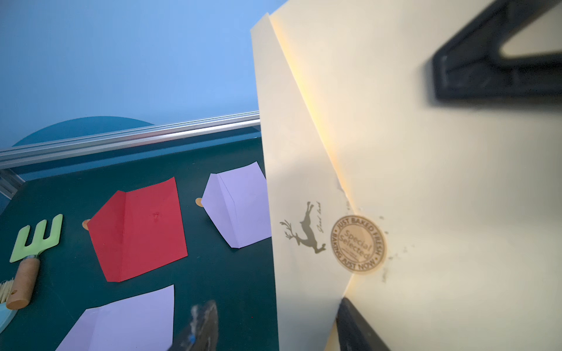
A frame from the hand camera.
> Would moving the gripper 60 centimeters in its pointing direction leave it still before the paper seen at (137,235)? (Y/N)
N
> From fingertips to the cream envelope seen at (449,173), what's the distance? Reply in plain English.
The Euclidean distance from the gripper fingertips to the cream envelope seen at (449,173) is 8.8 centimeters.
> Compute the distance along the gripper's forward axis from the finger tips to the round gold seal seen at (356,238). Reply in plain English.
Ignoring sideways offset, the round gold seal seen at (356,238) is ahead of the fingertips along the gripper's pointing direction by 0.5 centimeters.
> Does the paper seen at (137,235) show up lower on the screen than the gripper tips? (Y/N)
N.
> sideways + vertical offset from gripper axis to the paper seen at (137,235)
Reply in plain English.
In gripper coordinates, pointing the fingers straight at the paper seen at (137,235) calls for a shift of 26.7 centimeters left and 15.3 centimeters down.
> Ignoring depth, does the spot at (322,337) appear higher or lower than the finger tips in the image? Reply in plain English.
The spot at (322,337) is lower in the image.
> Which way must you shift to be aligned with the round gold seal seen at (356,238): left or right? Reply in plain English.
For alignment with the round gold seal seen at (356,238), the direction of travel is right.
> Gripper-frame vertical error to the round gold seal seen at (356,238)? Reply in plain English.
The up/down move of the end effector in its own frame that lines it up with the round gold seal seen at (356,238) is 3.2 centimeters up.
